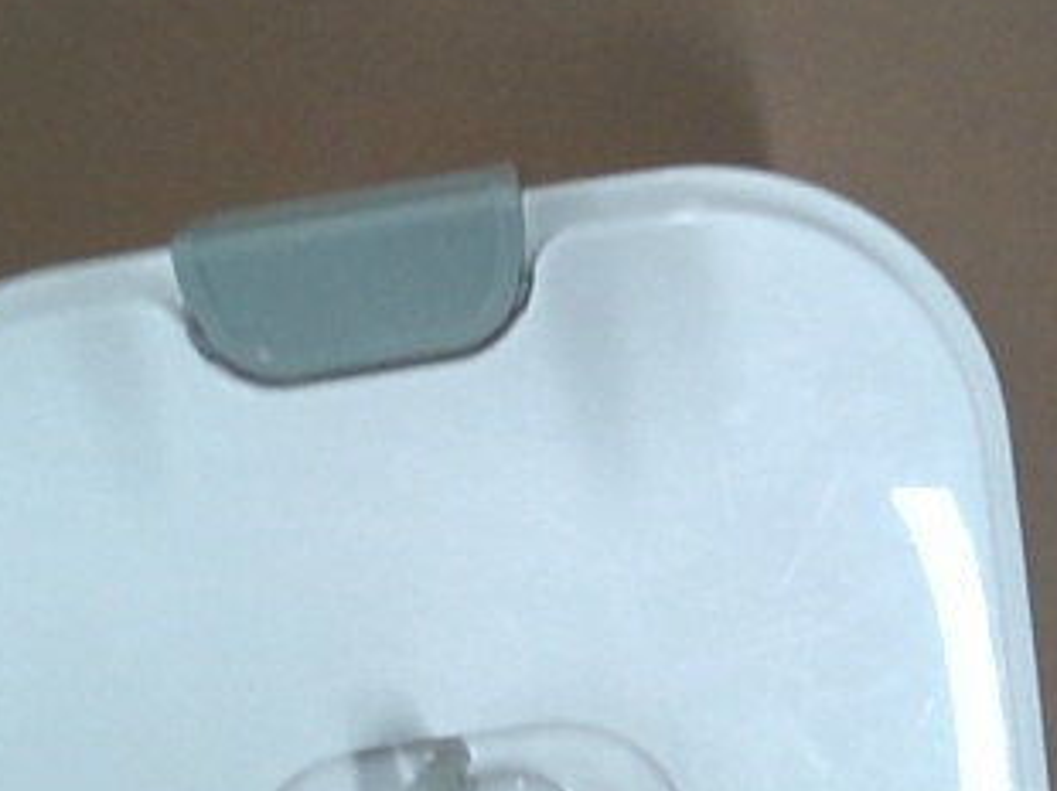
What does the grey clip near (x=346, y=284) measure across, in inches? About 1.3 in
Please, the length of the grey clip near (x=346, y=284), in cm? About 6.2 cm
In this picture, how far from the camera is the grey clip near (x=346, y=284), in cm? About 23.9 cm
